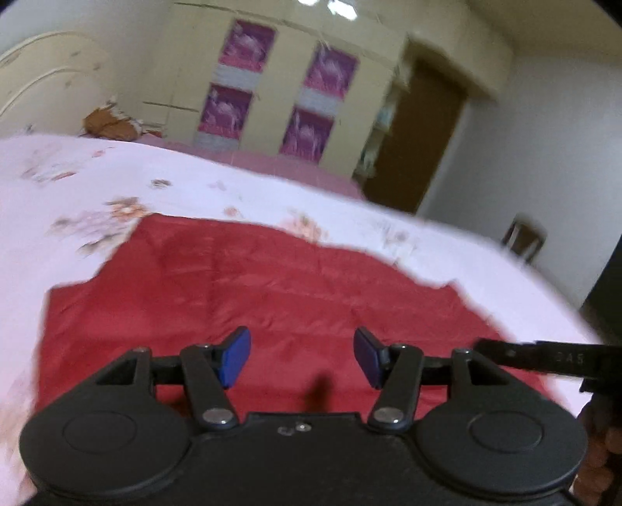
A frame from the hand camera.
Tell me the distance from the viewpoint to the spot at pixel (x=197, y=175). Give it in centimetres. 51
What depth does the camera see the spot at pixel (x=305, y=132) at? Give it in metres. 2.26
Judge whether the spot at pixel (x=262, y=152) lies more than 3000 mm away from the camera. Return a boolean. false
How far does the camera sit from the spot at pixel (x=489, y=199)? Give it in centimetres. 227
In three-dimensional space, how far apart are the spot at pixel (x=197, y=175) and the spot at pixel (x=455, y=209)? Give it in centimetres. 285
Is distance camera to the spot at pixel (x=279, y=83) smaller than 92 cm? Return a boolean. false
